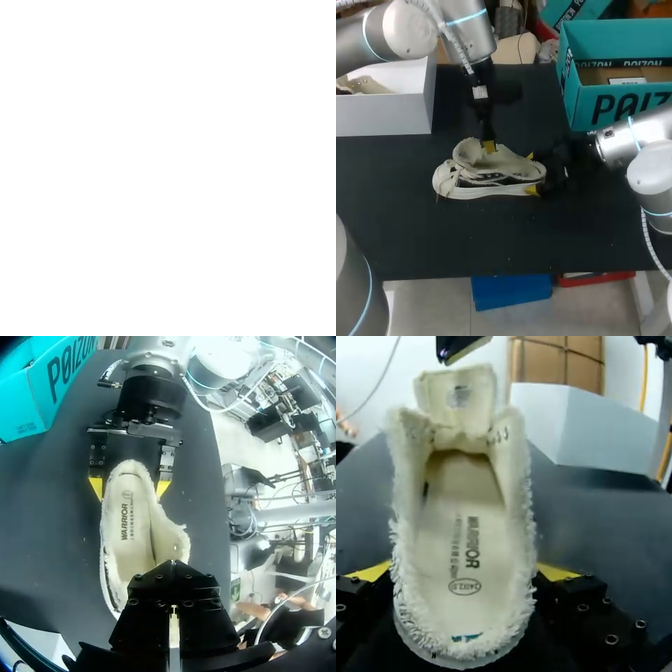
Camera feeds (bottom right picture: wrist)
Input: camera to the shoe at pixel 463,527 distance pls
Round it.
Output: 12 centimetres
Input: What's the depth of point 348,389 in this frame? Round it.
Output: 102 centimetres
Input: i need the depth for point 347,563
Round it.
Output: 11 centimetres
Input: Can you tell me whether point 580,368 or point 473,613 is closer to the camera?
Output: Point 473,613
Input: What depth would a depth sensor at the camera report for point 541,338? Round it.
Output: 104 centimetres
